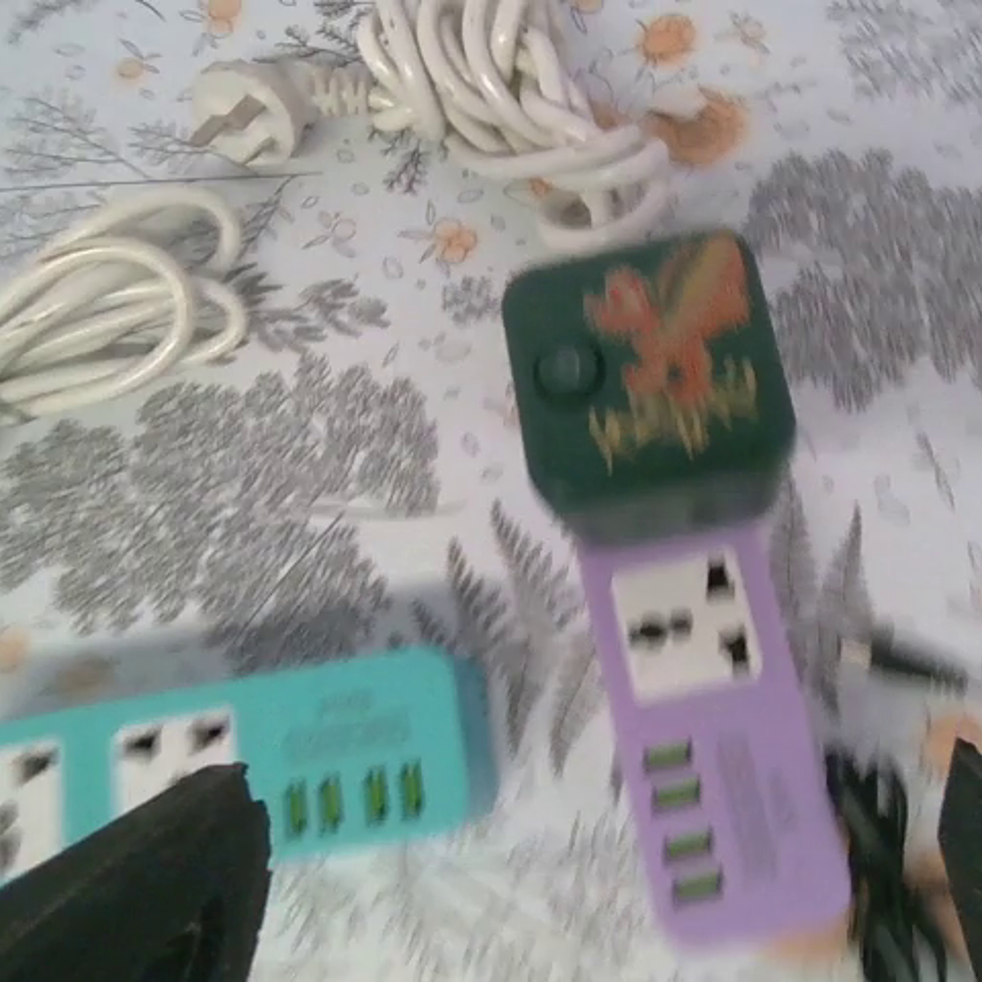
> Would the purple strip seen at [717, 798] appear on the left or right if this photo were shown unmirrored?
Right.
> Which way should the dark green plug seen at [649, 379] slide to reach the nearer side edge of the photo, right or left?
Right.
